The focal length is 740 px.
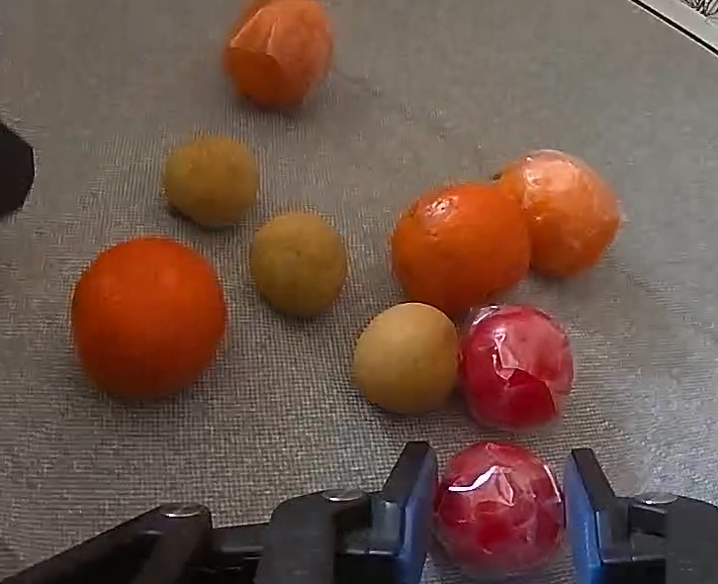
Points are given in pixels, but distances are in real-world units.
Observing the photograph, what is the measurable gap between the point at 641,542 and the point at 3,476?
13.5cm

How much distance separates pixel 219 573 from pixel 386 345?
94 millimetres

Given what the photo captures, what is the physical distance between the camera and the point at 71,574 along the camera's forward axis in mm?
78

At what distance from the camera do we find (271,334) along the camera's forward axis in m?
0.195

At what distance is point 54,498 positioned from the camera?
0.153 meters

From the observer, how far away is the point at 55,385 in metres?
0.171

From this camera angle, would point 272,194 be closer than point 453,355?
No

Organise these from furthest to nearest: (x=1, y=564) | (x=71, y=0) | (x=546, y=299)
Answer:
1. (x=71, y=0)
2. (x=546, y=299)
3. (x=1, y=564)

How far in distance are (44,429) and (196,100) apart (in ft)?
0.413

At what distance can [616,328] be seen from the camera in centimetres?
22.3

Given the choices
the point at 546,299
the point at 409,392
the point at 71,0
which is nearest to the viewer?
the point at 409,392

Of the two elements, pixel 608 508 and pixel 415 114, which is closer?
pixel 608 508

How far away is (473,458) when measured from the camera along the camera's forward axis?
0.143 m

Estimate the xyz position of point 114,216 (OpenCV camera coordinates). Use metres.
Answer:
(-0.072, -0.021, 0.206)

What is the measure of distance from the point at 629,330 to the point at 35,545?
0.182 m

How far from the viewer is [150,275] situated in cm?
16.4

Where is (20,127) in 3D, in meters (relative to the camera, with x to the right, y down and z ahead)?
(-0.110, -0.051, 0.215)

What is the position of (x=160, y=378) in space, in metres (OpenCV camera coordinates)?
(-0.045, 0.019, 0.163)

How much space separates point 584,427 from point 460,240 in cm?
6.3

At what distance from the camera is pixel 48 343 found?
177 millimetres

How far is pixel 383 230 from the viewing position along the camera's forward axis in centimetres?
22.7

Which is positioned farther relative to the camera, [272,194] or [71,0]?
[71,0]

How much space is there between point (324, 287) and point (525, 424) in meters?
0.062
